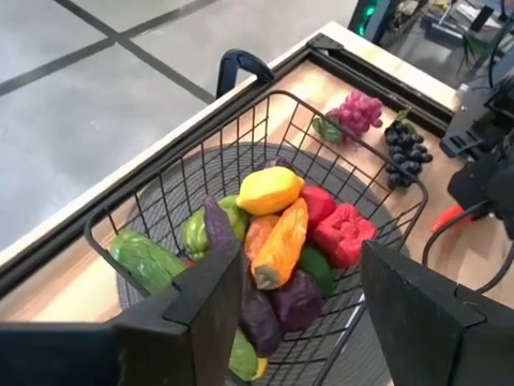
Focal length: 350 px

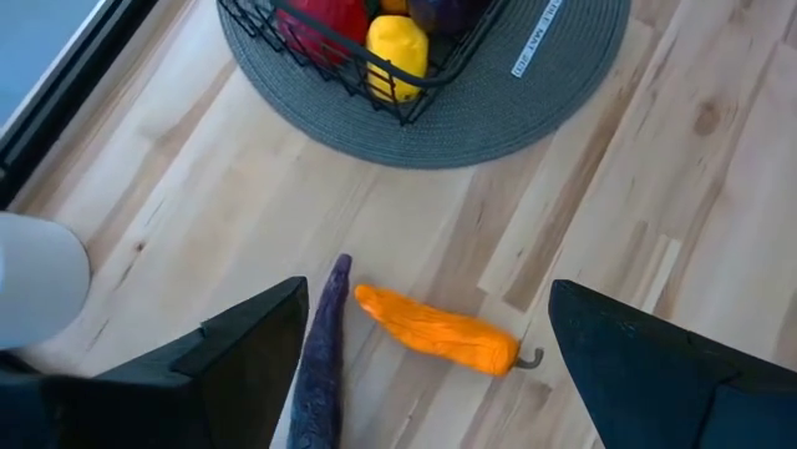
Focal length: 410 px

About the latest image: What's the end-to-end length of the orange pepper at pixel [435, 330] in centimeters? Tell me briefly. Around 14.3 centimetres, longest side.
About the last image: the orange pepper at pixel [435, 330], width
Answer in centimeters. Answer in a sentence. It's about 3.3 centimetres across.
